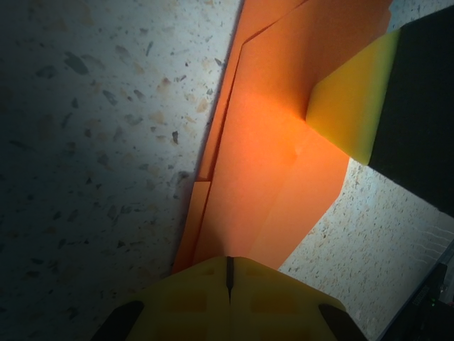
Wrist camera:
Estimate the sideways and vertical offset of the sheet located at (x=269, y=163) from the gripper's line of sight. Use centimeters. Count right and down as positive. [+1, -3]
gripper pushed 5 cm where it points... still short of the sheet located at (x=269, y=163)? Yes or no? No
